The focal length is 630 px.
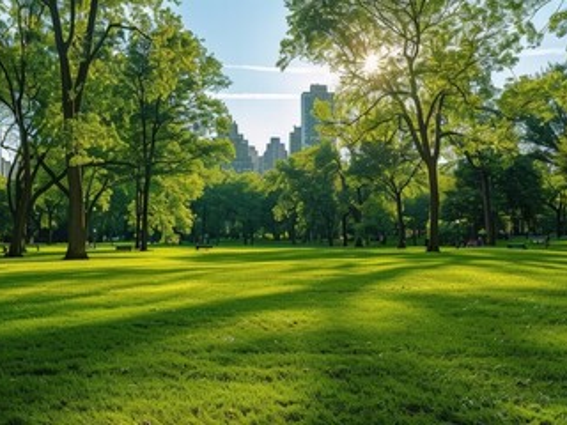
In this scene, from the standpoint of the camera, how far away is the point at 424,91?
3622 cm

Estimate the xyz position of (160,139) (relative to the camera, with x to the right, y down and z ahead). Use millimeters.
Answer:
(-8616, -5133, 43589)

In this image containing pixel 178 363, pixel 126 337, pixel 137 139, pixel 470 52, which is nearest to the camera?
pixel 178 363

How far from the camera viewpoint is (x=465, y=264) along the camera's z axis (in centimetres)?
2031

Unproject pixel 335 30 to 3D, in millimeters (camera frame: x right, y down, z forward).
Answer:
(2578, -9116, 32077)

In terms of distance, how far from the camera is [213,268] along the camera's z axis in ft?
61.9

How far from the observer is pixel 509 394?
470 cm

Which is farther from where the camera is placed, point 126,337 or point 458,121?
point 458,121

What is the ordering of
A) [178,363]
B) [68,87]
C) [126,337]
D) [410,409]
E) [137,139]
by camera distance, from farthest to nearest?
[137,139] → [68,87] → [126,337] → [178,363] → [410,409]

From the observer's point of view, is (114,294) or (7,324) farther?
(114,294)

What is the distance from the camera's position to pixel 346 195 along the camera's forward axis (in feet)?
199

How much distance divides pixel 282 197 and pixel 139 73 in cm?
2941

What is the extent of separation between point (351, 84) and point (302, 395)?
1248 inches

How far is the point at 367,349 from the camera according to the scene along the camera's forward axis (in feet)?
19.7

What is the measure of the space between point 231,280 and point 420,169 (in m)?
41.8

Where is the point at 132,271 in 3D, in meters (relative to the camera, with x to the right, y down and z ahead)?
(-4.18, 1.64, 17.15)

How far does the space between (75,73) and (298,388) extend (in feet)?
96.2

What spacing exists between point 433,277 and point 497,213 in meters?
63.0

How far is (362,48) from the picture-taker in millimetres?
33741

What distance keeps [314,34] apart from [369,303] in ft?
78.6

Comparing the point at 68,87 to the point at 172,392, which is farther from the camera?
the point at 68,87

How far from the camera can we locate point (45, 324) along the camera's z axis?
7176mm

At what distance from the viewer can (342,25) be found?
32107 millimetres
